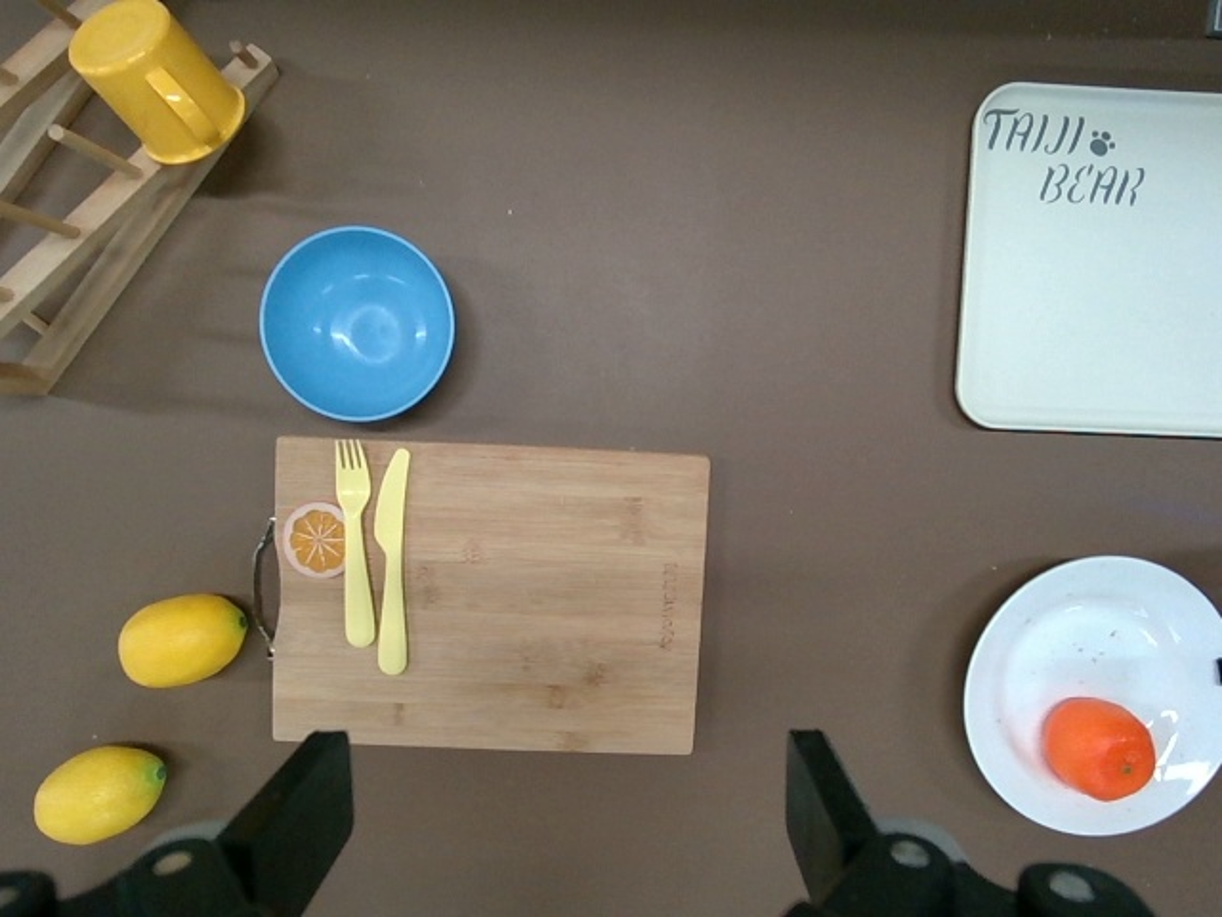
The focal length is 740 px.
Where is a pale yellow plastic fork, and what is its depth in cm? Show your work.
Pixel: (354, 488)
Endpoints: (351, 439), (359, 646)
Size in the image = sqrt((359 - 351)^2 + (646 - 439)^2) = 207 px
True size: about 15.7 cm
Distance from the camera = focal length * true size / size in the image = 740 * 15.7 / 207 = 56.1 cm
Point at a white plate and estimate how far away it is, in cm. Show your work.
Pixel: (1114, 629)
Endpoints: (1093, 558), (1093, 833)
Size in the image = 833 - 558 = 275 px
True size: about 22.6 cm
Distance from the camera = focal length * true size / size in the image = 740 * 22.6 / 275 = 60.8 cm
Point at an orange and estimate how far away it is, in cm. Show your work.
Pixel: (1096, 746)
Endpoints: (1098, 700), (1098, 799)
Size in the image = 799 - 700 = 99 px
True size: about 7.4 cm
Distance from the camera = focal length * true size / size in the image = 740 * 7.4 / 99 = 55.3 cm
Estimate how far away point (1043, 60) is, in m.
0.573
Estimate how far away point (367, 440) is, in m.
0.555
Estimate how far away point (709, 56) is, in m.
0.562
